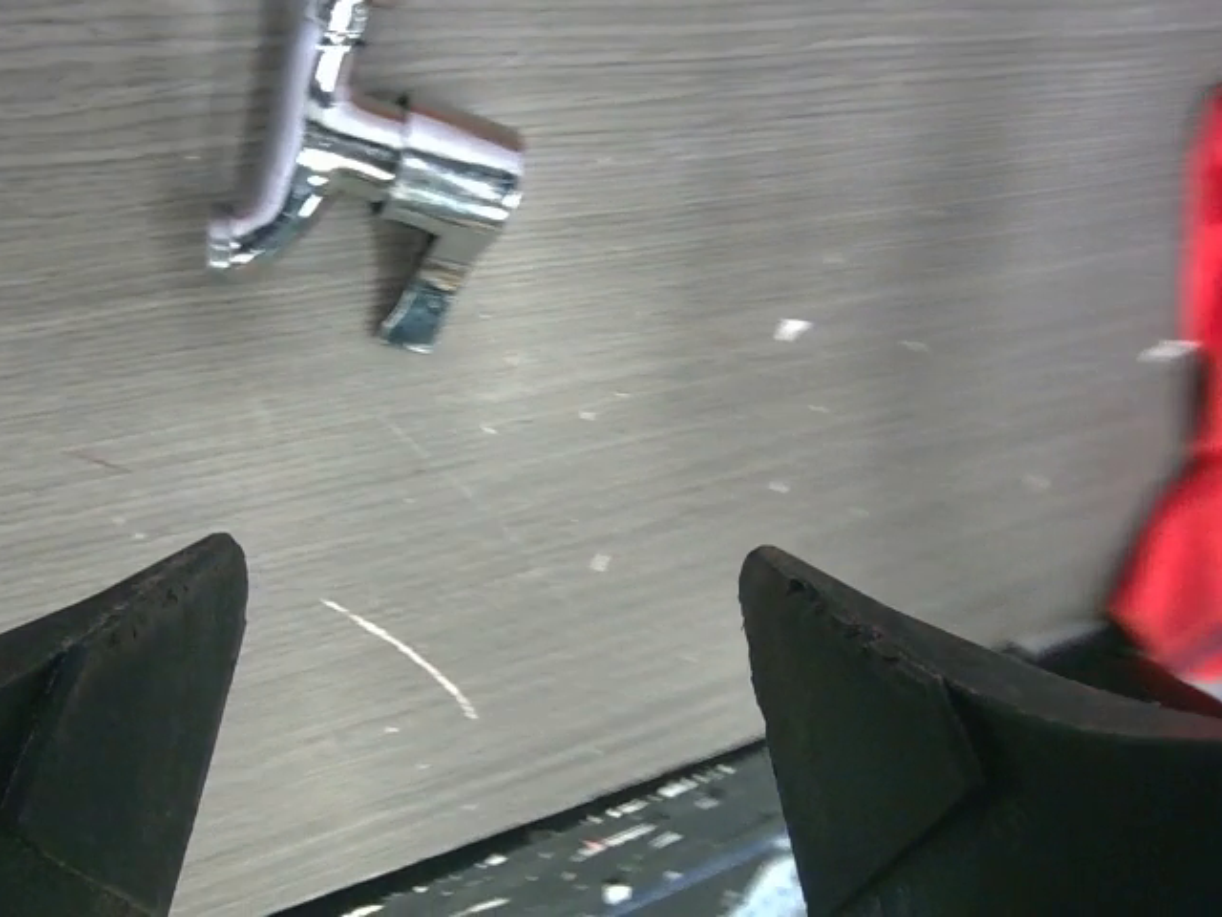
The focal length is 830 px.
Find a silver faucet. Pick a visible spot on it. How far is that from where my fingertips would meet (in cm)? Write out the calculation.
Where the fingertips would meet: pixel (487, 563), depth ≈ 14.9 cm
Silver faucet: pixel (426, 161), depth ≈ 18.3 cm
Forward = object depth - fingertip depth = 18.3 - 14.9 = 3.4 cm
Right of the fingertips ≈ -1.4 cm
Down from the fingertips ≈ -8.5 cm
Straight-line distance = sqrt(forward^2 + right^2 + down^2) = sqrt(3.4^2 + (-1.4)^2 + (-8.5)^2) = 9.3 cm
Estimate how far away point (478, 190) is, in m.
0.188
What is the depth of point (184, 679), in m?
0.120
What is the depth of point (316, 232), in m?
0.213
